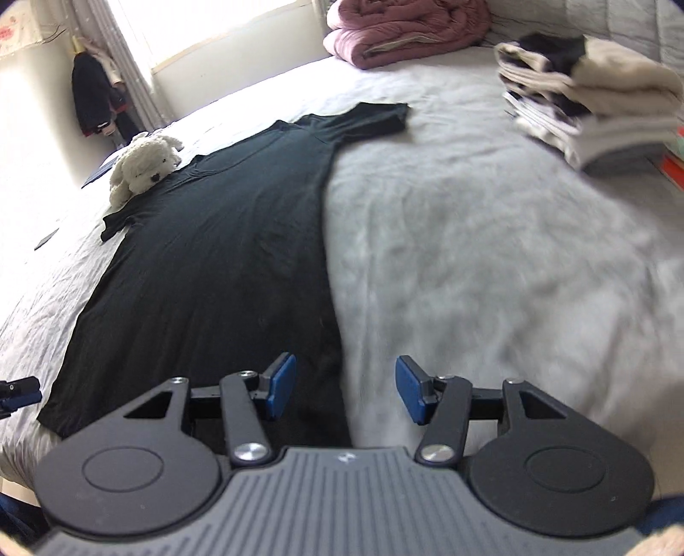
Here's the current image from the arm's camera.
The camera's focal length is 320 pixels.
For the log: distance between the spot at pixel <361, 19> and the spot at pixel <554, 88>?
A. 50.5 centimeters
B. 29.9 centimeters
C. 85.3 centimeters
C

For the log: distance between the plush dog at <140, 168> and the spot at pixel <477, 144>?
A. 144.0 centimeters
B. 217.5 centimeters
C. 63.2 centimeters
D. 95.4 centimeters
C

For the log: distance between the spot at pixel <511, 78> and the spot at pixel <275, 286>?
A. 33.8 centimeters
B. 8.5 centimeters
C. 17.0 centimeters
A

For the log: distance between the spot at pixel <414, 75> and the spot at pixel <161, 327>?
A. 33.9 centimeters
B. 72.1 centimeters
B

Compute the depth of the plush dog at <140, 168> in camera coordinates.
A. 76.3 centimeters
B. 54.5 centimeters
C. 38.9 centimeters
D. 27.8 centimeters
B

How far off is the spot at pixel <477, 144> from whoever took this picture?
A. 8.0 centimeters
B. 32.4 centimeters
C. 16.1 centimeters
B

